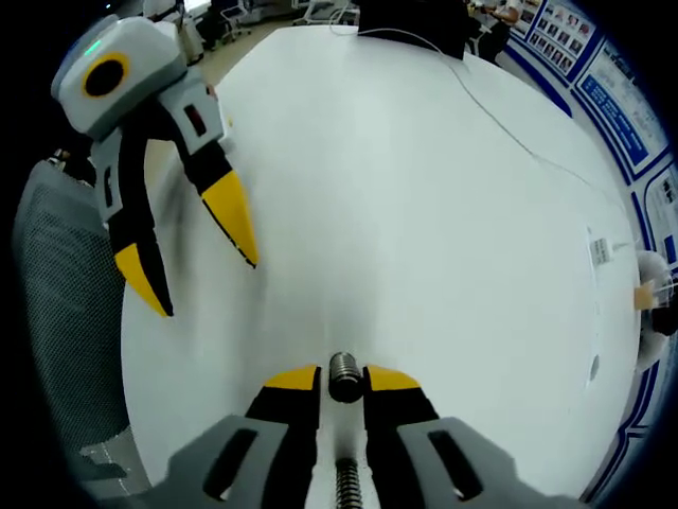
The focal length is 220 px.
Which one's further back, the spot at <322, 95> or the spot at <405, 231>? The spot at <322, 95>.
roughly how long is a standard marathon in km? About 42.2 km
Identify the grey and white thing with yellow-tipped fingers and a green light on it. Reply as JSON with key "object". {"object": "robot gripper"}
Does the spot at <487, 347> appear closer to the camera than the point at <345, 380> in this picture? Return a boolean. False
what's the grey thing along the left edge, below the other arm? It looks like the mesh back of a chair.
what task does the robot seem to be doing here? Gripping a small ribbed metal part
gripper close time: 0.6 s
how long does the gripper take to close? 0.6 s
